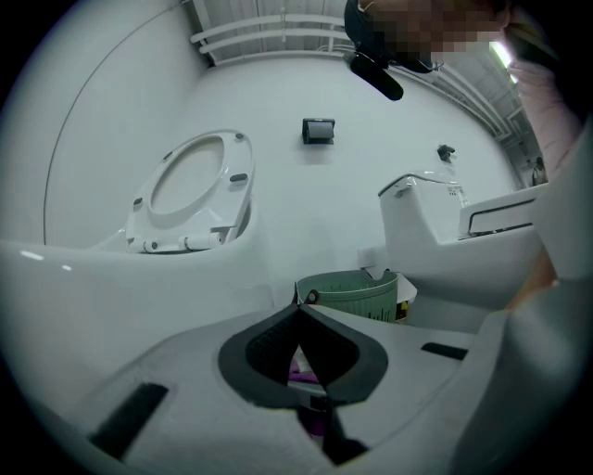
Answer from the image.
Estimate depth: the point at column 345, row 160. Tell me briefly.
Looks like 71.6 centimeters.
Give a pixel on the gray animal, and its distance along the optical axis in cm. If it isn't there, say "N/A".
N/A
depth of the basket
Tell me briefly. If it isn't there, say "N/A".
Looks like 29.7 centimeters.
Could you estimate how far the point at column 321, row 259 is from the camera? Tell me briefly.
About 63.9 centimeters.
